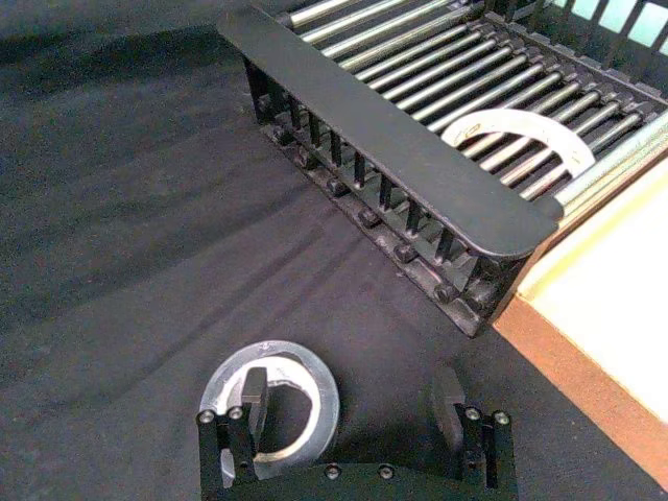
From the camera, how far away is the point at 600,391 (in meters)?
0.17

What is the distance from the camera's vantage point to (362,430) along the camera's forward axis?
0.19 meters

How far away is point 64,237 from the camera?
0.26m

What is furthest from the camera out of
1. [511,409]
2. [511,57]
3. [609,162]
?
[511,57]

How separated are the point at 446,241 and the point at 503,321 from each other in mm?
51

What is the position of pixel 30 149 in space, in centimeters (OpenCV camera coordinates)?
(-23.4, -8.2, 31.1)

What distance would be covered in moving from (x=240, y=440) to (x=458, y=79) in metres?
0.30

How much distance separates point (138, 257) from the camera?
251mm

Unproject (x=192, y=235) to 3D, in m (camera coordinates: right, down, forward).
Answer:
(-0.091, -0.014, 0.258)

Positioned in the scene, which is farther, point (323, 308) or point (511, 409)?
point (323, 308)

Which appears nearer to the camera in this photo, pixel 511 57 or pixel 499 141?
pixel 499 141

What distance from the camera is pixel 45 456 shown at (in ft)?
0.62

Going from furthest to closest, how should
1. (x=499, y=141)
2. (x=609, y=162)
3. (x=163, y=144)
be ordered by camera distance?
(x=163, y=144)
(x=499, y=141)
(x=609, y=162)

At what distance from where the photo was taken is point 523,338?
19.9 centimetres

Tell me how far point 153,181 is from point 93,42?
0.726 ft

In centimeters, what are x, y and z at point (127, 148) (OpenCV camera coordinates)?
(-15.7, -8.1, 30.7)

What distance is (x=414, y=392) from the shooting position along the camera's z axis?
0.652 ft

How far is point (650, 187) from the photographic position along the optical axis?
0.743 ft

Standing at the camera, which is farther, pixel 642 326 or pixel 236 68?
pixel 236 68

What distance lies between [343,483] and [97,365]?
16.0 cm

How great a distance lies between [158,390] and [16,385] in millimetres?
75

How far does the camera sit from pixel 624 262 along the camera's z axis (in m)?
0.23

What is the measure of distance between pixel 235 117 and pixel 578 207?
25.2cm
